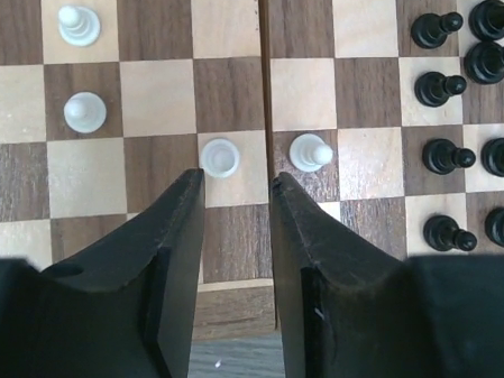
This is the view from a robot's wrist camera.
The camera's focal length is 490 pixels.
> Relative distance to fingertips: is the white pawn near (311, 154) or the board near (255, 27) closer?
white pawn
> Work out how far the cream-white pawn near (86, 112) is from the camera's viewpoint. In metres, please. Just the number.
0.189
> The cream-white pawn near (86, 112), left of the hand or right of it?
left
